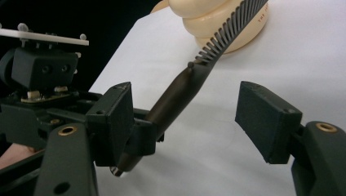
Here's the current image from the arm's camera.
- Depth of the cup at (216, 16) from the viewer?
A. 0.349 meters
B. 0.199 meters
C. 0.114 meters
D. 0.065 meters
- B.
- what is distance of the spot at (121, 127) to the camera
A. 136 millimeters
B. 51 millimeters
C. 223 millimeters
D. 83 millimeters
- D.
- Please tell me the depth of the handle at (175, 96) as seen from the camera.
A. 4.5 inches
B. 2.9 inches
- A.
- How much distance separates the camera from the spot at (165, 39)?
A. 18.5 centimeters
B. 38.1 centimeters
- B.
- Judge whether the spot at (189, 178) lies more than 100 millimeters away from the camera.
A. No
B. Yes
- B.
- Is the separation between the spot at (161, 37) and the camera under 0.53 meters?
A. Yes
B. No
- A.
